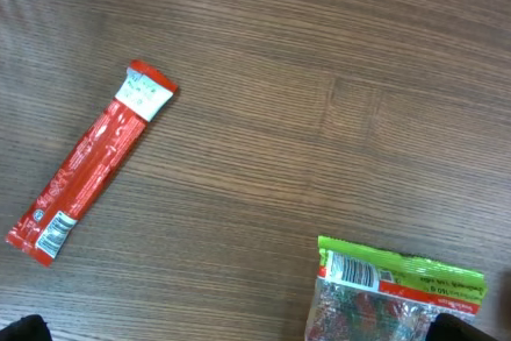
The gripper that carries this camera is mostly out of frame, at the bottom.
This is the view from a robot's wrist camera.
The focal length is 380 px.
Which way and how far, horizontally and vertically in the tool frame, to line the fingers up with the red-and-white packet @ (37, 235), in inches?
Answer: left 5.4, down 2.4
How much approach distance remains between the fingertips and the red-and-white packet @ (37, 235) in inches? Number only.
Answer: 5.8
